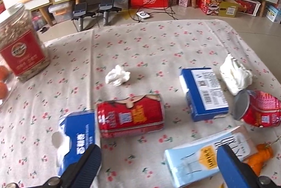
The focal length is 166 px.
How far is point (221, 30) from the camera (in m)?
0.399
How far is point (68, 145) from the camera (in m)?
0.193
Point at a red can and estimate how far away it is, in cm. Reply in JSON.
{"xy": [130, 115], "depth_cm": 19.9}
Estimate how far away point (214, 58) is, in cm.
33.2
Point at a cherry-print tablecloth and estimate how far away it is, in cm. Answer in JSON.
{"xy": [138, 51], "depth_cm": 33.0}
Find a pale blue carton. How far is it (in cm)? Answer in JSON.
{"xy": [205, 160], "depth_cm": 18.1}
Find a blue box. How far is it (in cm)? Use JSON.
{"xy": [204, 93], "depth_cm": 25.2}
